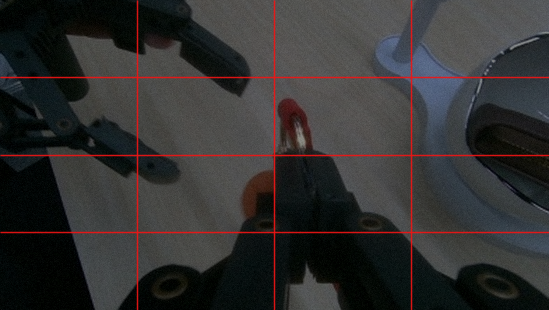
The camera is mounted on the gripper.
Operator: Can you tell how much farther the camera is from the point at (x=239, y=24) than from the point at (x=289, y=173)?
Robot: 26.9 cm.
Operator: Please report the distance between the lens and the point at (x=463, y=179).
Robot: 25.6 cm.
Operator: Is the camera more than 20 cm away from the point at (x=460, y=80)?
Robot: Yes.
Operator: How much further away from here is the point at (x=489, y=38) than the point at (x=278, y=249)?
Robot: 28.1 cm.
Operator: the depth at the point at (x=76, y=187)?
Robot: 27.4 cm.
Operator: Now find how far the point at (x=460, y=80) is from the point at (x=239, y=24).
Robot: 24.8 cm.
